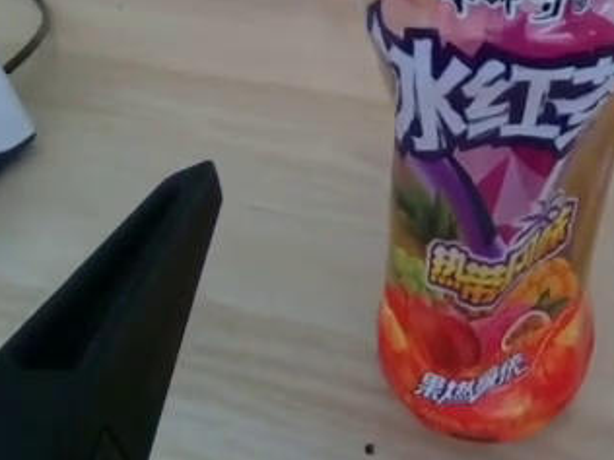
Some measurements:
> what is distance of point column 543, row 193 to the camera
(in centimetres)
Approximately 11.0 cm.
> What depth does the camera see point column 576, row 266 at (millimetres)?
Around 137 mm.
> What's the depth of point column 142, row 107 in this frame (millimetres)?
Depth: 336 mm.
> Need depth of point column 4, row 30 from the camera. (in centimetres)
It's about 42.7 cm away.
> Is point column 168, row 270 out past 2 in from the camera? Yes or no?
Yes.
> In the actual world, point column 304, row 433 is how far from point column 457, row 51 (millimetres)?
About 135 mm apart.
